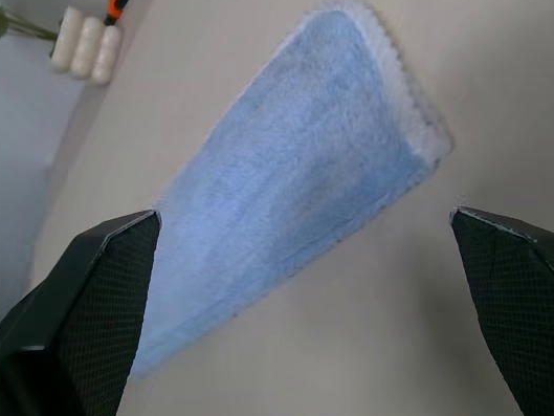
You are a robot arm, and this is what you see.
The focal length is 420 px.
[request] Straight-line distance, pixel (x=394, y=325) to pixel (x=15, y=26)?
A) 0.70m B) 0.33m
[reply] A
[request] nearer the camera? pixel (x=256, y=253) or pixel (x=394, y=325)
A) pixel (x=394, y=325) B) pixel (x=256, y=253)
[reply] A
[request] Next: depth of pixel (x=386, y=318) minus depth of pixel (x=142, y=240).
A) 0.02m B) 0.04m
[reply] B
